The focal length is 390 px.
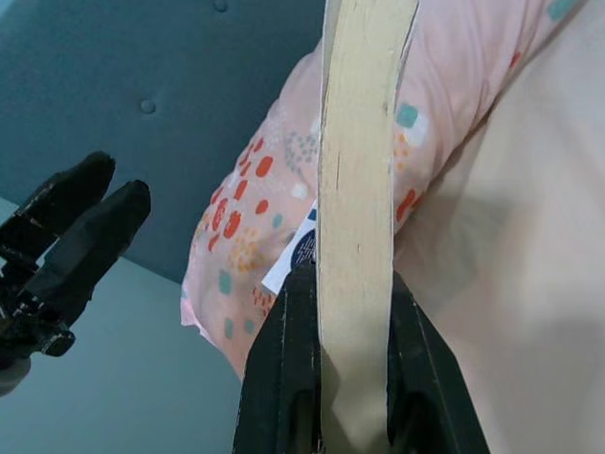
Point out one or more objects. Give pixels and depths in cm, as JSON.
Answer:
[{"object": "book", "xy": [357, 141], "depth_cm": 7.4}]

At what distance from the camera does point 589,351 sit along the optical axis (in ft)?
0.86

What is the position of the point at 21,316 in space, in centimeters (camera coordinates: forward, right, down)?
(17.7, -12.9, 4.1)

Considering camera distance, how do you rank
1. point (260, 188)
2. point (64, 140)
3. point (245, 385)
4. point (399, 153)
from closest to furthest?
point (245, 385) < point (399, 153) < point (260, 188) < point (64, 140)

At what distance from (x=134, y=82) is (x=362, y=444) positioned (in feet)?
2.20

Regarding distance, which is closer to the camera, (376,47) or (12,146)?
(376,47)

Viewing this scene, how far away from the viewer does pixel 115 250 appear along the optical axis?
190mm

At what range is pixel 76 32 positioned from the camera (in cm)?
57.0

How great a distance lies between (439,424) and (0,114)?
684mm

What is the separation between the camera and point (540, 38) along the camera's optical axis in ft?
1.40

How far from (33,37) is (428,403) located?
0.70 metres

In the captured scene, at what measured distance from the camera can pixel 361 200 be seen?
0.07 meters

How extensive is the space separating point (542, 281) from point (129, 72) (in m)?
0.63

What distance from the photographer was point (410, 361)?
68mm

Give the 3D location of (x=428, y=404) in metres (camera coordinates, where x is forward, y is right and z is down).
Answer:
(0.064, 0.021, 0.029)

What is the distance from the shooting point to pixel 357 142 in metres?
0.07

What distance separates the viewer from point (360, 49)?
7.6cm

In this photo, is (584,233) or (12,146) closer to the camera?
(584,233)
